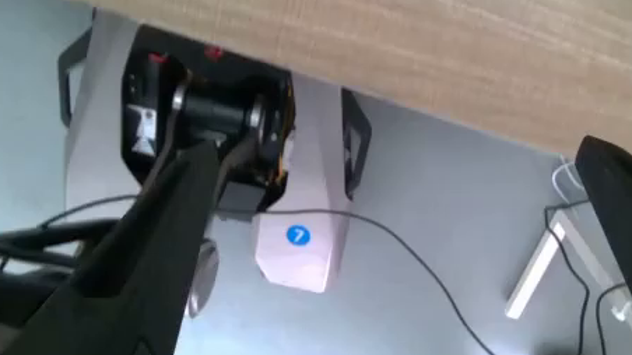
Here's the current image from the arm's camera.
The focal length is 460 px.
**Question:** closest to cam between the spot at pixel x=629, y=32 and the spot at pixel x=27, y=23?
**Answer:** the spot at pixel x=629, y=32

**Question:** Give me the range from the camera to the spot at pixel x=367, y=78. Answer in centimeters.
**Answer:** 26.1 cm

**Question:** Does the spot at pixel x=55, y=136 lie farther from the camera than the spot at pixel x=306, y=37?
**Answer:** yes

**Question:** Answer this for the image: the spot at pixel x=578, y=49 closer to the camera than the spot at pixel x=56, y=137?
**Answer:** yes

